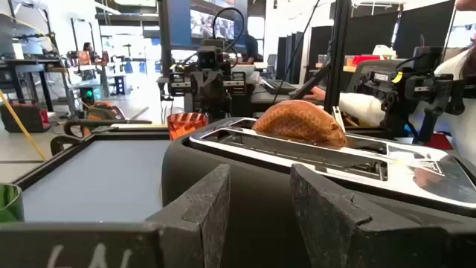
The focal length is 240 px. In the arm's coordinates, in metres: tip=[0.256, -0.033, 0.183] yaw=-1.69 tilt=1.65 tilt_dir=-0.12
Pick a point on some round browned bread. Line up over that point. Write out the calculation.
Round browned bread: at (302, 122)
Spot straight below the gripper: below the picture
Error right in the picture ~ 0.044 m
Error up in the picture ~ 0.111 m
Picture right, in the arm's axes = (cos(yaw), sin(yaw)) = (cos(-1.69), sin(-1.69)) = (-0.119, -0.993)
Picture up, in the arm's axes = (-sin(yaw), cos(yaw)) = (0.993, -0.119)
Move = error right * picture right + error up * picture up = 0.044 * (-0.119, -0.993) + 0.111 * (0.993, -0.119) = (0.105, -0.057) m
Target = tip + move = (0.256, -0.033) + (0.105, -0.057) = (0.361, -0.090) m
Length of the move = sqrt(0.105**2 + (-0.057)**2) = 0.119 m
Lined up already (within 0.02 m)? 0.119 >= 0.02, so no
